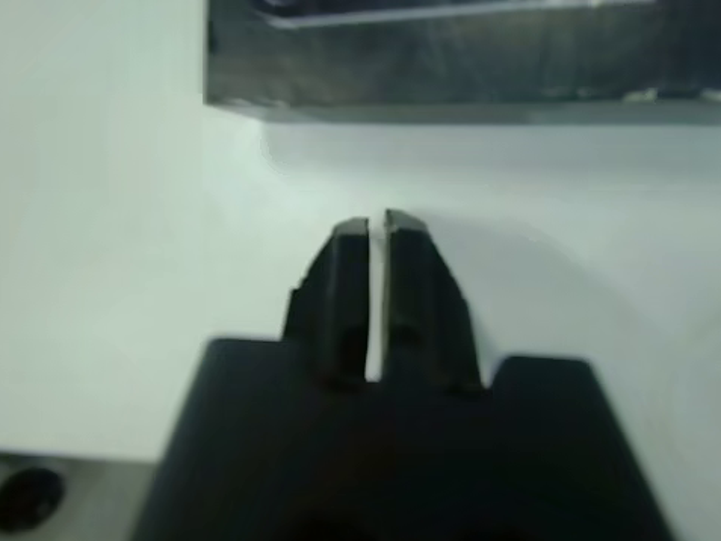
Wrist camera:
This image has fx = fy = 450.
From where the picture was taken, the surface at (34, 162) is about 0.178 meters away.
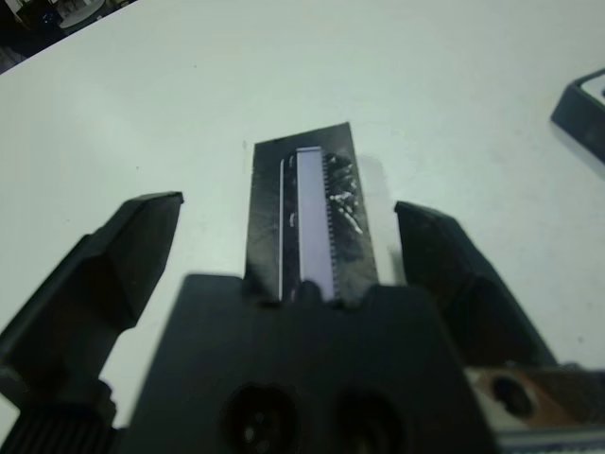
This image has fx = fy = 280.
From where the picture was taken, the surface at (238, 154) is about 0.196 meters away.
